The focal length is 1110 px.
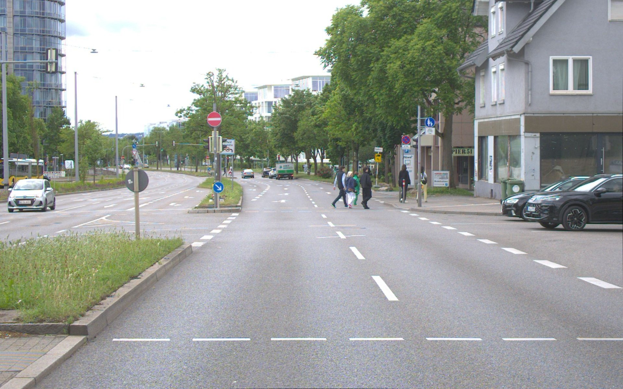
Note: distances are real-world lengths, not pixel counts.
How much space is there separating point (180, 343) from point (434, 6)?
171 ft

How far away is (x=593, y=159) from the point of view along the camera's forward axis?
165 feet

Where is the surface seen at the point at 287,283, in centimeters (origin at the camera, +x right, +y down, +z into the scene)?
(-30, 124, 1496)

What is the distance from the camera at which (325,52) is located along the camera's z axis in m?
63.5

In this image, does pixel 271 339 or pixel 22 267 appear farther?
pixel 22 267

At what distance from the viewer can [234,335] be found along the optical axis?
1029 cm

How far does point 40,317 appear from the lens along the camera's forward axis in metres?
10.0

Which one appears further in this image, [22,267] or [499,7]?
[499,7]

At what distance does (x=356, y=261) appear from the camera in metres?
18.7

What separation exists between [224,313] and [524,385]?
14.9 ft

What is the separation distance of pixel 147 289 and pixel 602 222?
62.4 ft

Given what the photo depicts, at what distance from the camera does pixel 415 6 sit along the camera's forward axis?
6031 cm

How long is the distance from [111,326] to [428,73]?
49.0 meters

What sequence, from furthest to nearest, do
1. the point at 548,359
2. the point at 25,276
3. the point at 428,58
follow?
1. the point at 428,58
2. the point at 25,276
3. the point at 548,359

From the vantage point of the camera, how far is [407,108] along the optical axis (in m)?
61.6

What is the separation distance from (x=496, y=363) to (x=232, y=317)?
11.5 ft

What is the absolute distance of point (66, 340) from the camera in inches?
380

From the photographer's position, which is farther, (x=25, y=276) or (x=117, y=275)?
(x=117, y=275)

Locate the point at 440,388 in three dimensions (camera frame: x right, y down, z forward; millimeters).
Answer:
(924, 1392, 7862)

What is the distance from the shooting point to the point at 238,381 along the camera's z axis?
322 inches

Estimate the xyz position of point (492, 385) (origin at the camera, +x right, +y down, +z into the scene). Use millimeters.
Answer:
(1339, 1413, 8119)

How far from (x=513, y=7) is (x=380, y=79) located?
45.2 feet

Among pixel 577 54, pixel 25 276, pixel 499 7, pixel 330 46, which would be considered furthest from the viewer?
pixel 330 46
